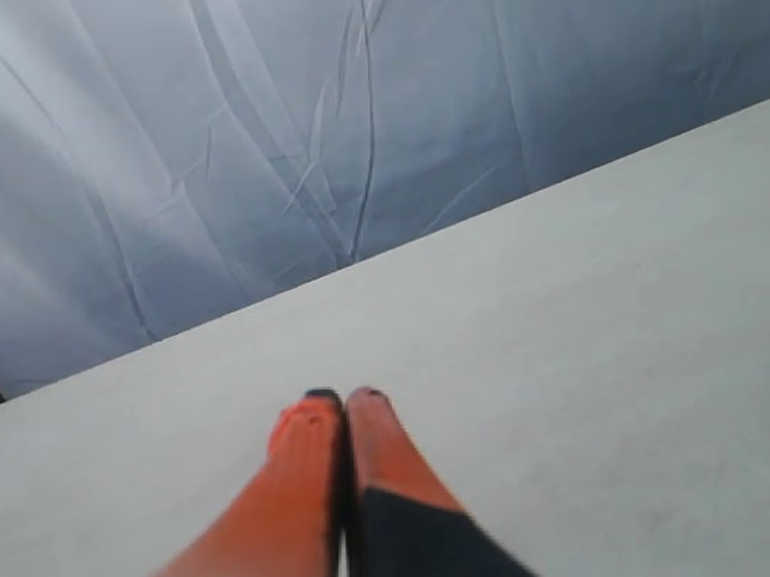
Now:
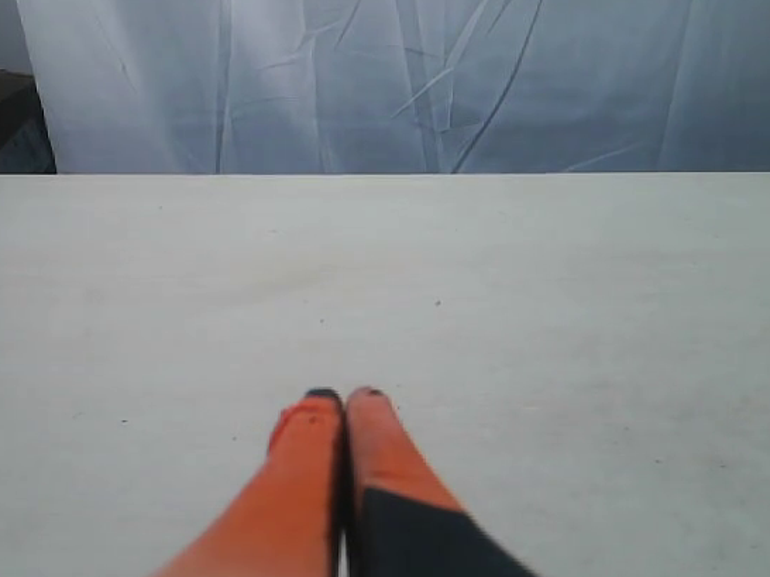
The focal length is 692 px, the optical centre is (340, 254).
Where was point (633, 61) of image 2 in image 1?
[470, 97]
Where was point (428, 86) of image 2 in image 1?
[302, 182]
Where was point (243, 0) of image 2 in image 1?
[105, 175]
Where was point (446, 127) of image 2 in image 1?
[332, 208]
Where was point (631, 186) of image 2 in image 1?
[506, 225]
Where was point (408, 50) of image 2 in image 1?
[271, 159]
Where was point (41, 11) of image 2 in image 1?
out of view
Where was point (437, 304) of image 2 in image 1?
hidden
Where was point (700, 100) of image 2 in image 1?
[539, 108]
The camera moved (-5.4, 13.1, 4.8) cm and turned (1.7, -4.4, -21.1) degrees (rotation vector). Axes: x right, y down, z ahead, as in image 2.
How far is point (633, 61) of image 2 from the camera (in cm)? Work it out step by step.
In image 1: (470, 97)
Lens distortion: small
Corrected for the turn = (470, 97) rotated by (-1.7, 4.4, 21.1) degrees = (569, 183)
Shift in y = 183 - 61 = 122 px
Pixels from centre = 183 - 254 = -71 px
Depth = (focal length * move down - pixels from centre * move ahead) / shift = (692 * 13.1 - (-71) * 4.8) / 122 = (9065.2 - (-340.8)) / 122 = 9406 / 122 = 77.1 cm
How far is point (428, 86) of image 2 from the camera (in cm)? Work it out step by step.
In image 1: (302, 182)
Lens distortion: small
Corrected for the turn = (302, 182) rotated by (-1.7, 4.4, 21.1) degrees = (379, 203)
Shift in y = 203 - 86 = 117 px
Pixels from centre = 203 - 254 = -51 px
Depth = (focal length * move down - pixels from centre * move ahead) / shift = (692 * 13.1 - (-51) * 4.8) / 117 = (9065.2 - (-244.8)) / 117 = 9310 / 117 = 79.6 cm
